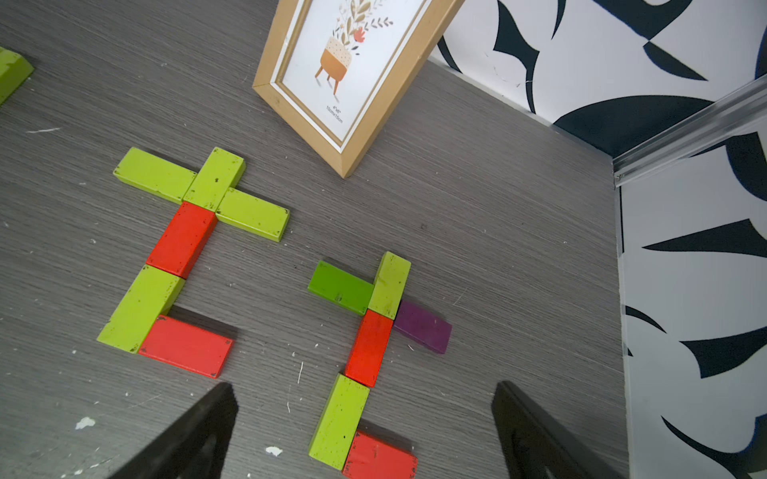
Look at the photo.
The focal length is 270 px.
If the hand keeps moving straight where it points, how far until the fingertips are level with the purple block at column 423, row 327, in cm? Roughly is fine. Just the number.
14
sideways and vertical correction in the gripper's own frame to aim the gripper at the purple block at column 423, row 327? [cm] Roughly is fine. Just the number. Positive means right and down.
5, 10
